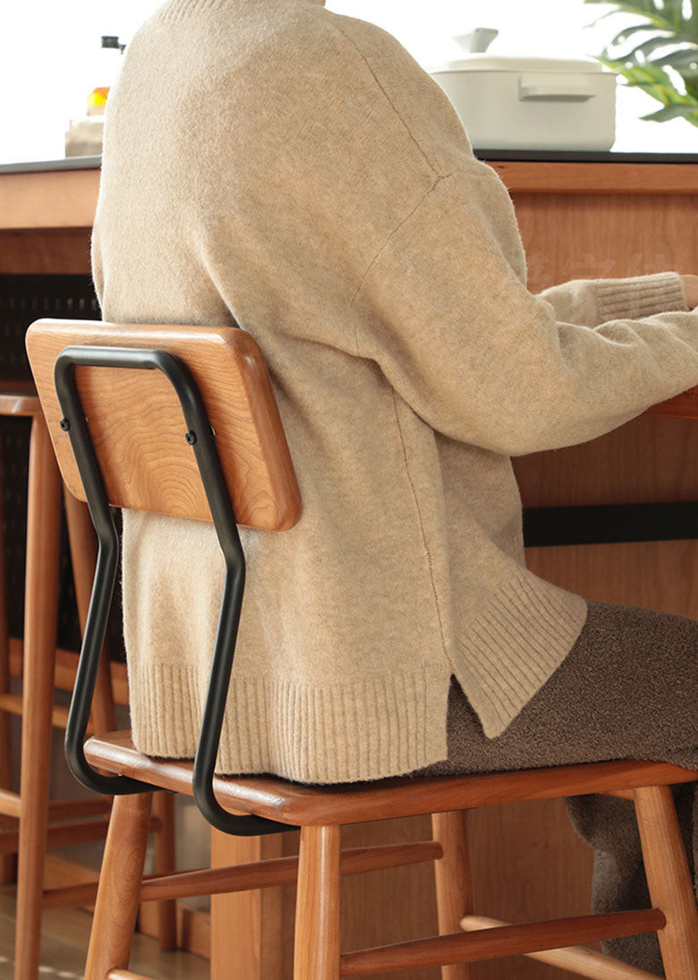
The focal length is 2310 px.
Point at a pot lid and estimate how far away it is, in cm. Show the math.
Pixel: (520, 63)
Edges: (429, 70), (602, 65)
Span in the image = sqrt((602 - 429)^2 + (70 - 65)^2) = 173 px
True span ≈ 21.4 cm
Distance from the camera = focal length * true span / span in the image = 2310 * 21.4 / 173 = 285.7 cm
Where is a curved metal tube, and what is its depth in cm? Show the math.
Pixel: (109, 577)
Edges: (124, 350), (218, 828)
Span in the image = sqrt((218 - 124)^2 + (828 - 350)^2) = 487 px
True span ≈ 46.1 cm
Distance from the camera = focal length * true span / span in the image = 2310 * 46.1 / 487 = 218.7 cm
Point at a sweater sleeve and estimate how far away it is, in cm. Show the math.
Pixel: (617, 298)
Edges: (540, 298), (684, 292)
Span in the image = sqrt((684 - 540)^2 + (298 - 292)^2) = 144 px
True span ≈ 14.9 cm
Distance from the camera = focal length * true span / span in the image = 2310 * 14.9 / 144 = 239.0 cm
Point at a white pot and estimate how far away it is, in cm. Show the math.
Pixel: (532, 101)
Edges: (433, 78), (614, 113)
Span in the image = sqrt((614 - 433)^2 + (113 - 78)^2) = 184 px
True span ≈ 22.8 cm
Distance from the camera = focal length * true span / span in the image = 2310 * 22.8 / 184 = 286.2 cm
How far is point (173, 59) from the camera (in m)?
2.220
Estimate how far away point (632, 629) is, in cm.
234.0
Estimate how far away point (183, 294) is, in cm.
222.7
